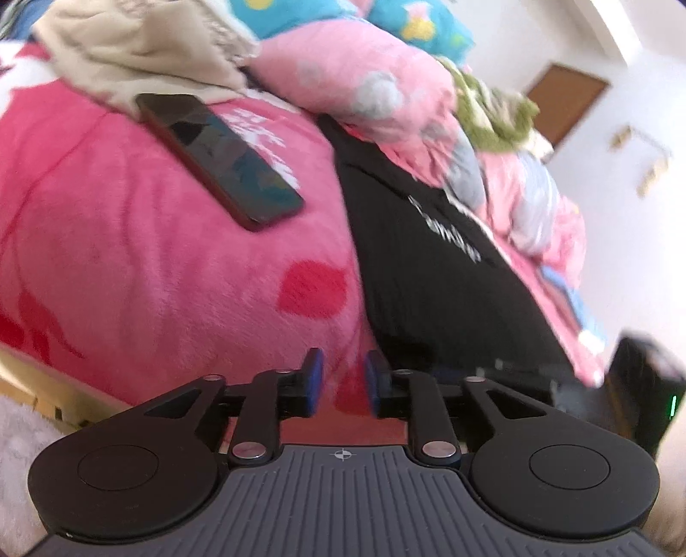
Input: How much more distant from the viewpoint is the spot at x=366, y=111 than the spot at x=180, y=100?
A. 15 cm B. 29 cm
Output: B
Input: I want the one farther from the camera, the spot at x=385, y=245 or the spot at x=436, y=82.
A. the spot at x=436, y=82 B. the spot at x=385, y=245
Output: A
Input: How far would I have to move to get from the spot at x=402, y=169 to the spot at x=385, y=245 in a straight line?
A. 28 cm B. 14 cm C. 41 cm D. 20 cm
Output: C
